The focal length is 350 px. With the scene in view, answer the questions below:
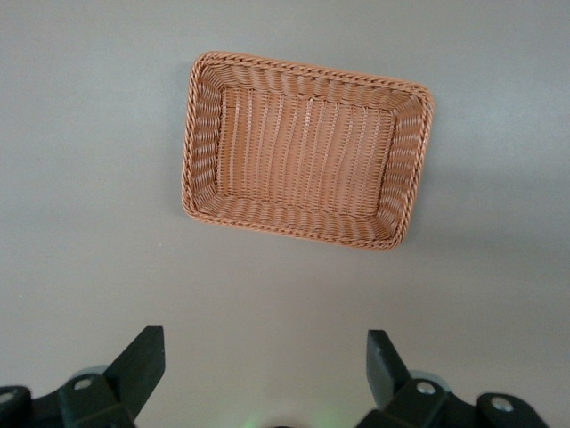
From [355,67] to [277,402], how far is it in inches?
24.33

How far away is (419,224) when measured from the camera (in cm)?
57.8

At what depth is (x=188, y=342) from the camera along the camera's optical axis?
25.39 inches

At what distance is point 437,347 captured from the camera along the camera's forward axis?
62.8 cm

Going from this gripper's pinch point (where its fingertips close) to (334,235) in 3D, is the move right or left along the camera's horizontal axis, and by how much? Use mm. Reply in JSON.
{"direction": "right", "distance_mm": 81}

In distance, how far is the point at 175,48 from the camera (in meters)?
0.525

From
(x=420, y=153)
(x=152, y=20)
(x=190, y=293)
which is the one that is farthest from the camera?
(x=190, y=293)

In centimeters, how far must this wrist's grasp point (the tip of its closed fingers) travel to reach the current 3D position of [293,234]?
36.5

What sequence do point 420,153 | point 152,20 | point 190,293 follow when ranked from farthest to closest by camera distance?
point 190,293, point 152,20, point 420,153

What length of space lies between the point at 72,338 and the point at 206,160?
0.439m

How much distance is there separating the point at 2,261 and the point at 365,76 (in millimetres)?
697

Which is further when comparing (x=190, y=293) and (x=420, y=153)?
(x=190, y=293)

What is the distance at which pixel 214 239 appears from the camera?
59.6 cm

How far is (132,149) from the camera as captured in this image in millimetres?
564

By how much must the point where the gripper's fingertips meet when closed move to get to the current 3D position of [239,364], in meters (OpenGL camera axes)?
(-0.082, -0.215, -0.487)

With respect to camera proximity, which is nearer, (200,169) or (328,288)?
(200,169)

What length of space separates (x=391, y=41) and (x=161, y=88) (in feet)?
1.179

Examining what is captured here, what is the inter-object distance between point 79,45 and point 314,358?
2.153 ft

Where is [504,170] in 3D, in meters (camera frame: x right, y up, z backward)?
(0.349, 0.076, -0.552)

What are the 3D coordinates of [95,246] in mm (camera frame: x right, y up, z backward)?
(-340, -51, -607)

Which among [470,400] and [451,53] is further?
[470,400]

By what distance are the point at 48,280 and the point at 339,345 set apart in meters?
0.547

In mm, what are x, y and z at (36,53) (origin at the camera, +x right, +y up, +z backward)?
(-391, 255, -534)

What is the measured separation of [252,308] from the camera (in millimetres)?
624

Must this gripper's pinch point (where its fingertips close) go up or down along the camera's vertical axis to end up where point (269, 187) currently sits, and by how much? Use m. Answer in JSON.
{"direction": "up", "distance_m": 0.112}

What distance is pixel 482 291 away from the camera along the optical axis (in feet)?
1.973

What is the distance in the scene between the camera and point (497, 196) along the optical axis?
56.2cm
